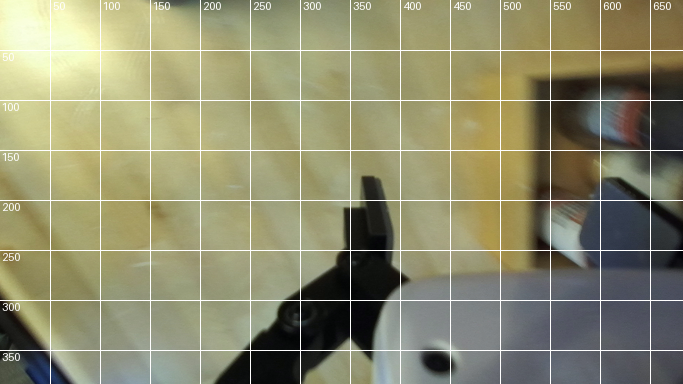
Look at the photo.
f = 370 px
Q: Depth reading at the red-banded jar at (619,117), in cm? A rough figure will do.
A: 23 centimetres.
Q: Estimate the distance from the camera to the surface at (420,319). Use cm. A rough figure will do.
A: 8 centimetres.
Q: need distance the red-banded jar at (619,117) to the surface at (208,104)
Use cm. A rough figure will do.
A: 28 centimetres.
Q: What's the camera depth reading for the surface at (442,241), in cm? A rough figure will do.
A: 33 centimetres.
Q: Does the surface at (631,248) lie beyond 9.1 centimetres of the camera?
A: Yes.
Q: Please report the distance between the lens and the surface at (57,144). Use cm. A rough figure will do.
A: 30 centimetres.
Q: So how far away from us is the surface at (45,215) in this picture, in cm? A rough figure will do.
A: 31 centimetres.
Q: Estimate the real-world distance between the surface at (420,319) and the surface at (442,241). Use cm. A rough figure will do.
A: 26 centimetres.
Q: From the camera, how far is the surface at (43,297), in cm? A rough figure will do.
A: 33 centimetres.
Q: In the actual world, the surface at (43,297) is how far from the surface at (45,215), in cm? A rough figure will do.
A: 8 centimetres.
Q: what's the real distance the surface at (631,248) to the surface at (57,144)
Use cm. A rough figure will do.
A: 37 centimetres.
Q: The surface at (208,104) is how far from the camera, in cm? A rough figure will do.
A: 30 centimetres.
